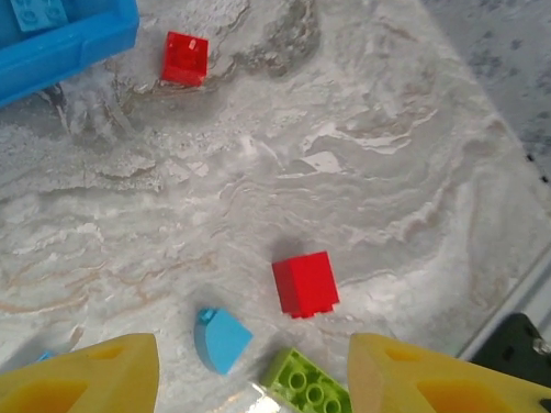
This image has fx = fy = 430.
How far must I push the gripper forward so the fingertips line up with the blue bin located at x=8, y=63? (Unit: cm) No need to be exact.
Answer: About 18 centimetres along the axis.
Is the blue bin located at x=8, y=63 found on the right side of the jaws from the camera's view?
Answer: No
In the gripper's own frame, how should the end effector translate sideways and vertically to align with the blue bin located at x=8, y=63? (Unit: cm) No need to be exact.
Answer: It's 14 centimetres to the left and 3 centimetres up in the gripper's frame.
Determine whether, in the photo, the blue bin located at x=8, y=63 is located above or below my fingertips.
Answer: In the photo, the blue bin located at x=8, y=63 is above the fingertips.
